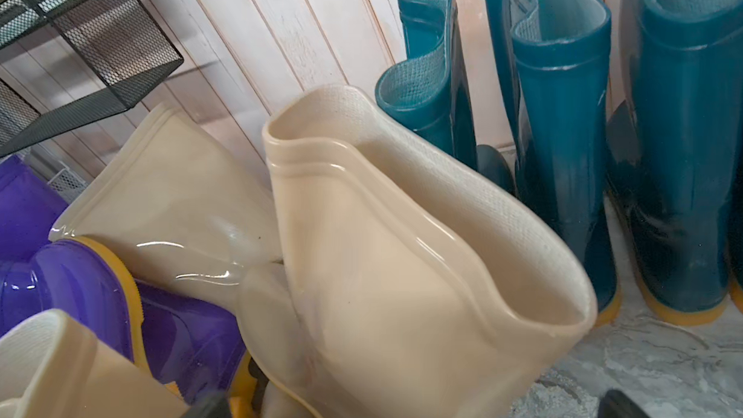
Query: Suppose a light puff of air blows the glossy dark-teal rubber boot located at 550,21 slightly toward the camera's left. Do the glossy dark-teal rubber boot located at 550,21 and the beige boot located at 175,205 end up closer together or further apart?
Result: closer together
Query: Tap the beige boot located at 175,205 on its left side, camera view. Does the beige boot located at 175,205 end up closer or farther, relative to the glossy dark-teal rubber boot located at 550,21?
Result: closer
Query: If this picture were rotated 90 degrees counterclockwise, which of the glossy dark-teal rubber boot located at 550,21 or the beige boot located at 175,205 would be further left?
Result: the glossy dark-teal rubber boot
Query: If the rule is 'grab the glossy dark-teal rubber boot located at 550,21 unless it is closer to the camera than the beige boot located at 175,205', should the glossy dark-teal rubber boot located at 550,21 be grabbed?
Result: no
